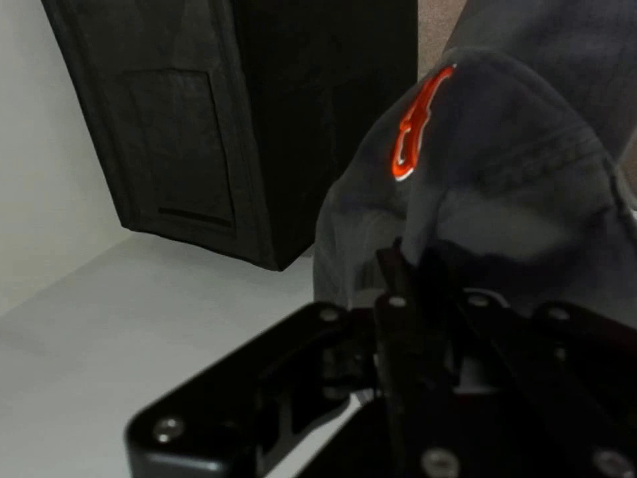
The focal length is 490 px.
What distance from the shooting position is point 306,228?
1.026m

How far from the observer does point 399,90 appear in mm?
1288

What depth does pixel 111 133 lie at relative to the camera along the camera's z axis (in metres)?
1.086

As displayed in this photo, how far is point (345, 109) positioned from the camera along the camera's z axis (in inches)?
42.34

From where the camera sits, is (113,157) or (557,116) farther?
(113,157)

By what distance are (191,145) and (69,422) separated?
557mm

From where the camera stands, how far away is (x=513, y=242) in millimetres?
155

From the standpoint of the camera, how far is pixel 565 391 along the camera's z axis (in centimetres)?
8.6

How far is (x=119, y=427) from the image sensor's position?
83.7 centimetres

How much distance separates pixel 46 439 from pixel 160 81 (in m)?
0.678

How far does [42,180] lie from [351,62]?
0.807 m

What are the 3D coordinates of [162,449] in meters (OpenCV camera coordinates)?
(-0.026, 0.034, 0.080)

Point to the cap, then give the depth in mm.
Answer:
[513,198], 153 mm

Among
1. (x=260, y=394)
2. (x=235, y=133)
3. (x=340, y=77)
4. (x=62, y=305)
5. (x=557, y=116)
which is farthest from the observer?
(x=62, y=305)

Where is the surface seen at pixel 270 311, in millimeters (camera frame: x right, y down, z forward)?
(-104, 157, 1050)

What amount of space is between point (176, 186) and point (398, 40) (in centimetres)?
66.3

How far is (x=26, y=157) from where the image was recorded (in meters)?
1.171

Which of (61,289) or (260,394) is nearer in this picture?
(260,394)
